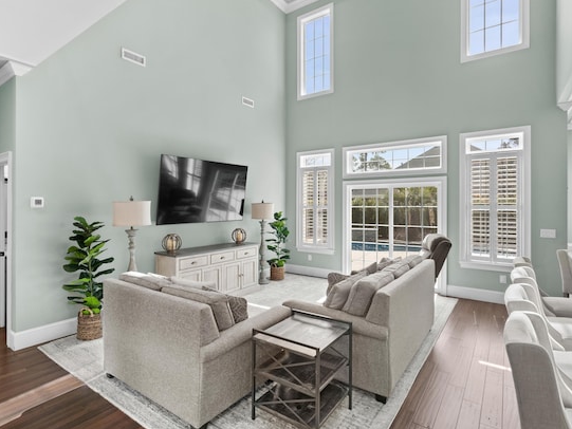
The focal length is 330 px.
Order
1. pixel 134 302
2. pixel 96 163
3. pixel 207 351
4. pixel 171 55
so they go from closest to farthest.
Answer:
pixel 207 351, pixel 134 302, pixel 96 163, pixel 171 55

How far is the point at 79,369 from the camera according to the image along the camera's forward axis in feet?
9.61

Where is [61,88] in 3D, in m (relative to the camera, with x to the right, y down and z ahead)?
(-2.54, -1.43, 3.64)

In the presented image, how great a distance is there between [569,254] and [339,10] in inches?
229

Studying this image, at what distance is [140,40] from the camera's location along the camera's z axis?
4413 millimetres

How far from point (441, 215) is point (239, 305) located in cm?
440

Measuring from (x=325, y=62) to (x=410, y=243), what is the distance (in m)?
4.16

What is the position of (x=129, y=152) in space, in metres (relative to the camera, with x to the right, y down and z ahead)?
(-2.10, -0.83, 4.33)

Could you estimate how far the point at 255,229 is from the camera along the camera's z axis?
655cm

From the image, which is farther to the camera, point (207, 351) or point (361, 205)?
point (361, 205)

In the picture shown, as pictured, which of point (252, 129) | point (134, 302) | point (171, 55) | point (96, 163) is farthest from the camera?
point (252, 129)

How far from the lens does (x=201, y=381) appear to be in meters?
2.05

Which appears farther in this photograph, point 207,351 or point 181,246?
point 181,246

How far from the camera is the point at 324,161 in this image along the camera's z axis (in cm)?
699

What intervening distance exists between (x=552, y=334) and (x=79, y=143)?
4.83m

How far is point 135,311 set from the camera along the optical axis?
2.44m

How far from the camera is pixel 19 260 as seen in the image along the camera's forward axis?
11.0ft

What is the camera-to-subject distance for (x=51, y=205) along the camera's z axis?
11.7 feet

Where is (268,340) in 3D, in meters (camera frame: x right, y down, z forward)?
(-0.12, 0.83, 2.14)

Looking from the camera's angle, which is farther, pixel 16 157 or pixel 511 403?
pixel 16 157

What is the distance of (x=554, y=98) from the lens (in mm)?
4769

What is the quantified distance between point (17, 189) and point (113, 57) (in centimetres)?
201

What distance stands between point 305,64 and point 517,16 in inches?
151
